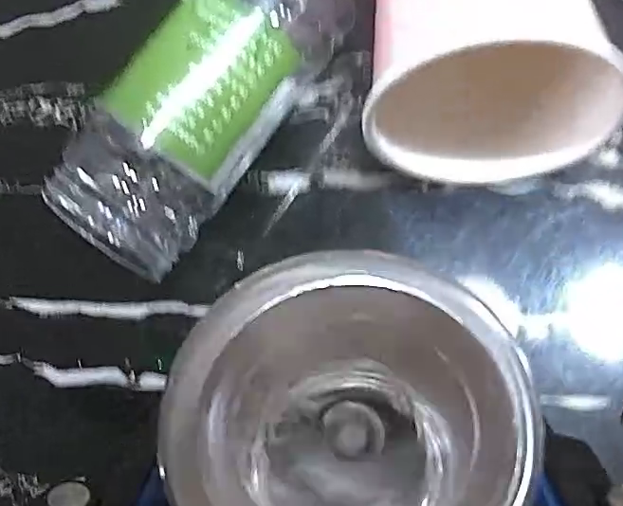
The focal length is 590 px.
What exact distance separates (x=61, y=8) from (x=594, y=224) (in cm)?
28.7

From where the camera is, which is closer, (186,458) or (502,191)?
(186,458)

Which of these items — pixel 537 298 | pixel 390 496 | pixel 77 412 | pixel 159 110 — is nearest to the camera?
pixel 390 496

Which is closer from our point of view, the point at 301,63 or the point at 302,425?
the point at 302,425

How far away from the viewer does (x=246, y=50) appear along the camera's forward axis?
0.188 metres

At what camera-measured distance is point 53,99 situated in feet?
0.874

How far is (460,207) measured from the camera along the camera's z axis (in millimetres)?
219

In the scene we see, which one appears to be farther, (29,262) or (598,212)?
(29,262)

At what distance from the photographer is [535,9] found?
0.460 ft

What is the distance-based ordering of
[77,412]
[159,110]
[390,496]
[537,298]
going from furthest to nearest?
[77,412] → [537,298] → [159,110] → [390,496]

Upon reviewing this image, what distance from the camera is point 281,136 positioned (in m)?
0.238

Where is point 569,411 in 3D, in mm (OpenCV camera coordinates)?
(94, 60, 195)

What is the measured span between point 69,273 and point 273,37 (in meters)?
0.136

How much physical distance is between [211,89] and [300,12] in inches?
1.68

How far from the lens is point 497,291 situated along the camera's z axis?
0.209 m

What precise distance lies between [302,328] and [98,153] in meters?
0.128

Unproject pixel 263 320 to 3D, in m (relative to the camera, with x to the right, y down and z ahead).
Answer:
(-0.008, 0.011, 0.092)

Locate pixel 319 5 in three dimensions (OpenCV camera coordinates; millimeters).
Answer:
(2, -89, 197)

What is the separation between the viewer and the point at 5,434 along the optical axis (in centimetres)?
23.4

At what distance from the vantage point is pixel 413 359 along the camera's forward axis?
0.289ft

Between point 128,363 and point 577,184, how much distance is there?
0.639 ft

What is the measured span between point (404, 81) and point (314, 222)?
7.5 centimetres

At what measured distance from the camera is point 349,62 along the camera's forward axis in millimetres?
240
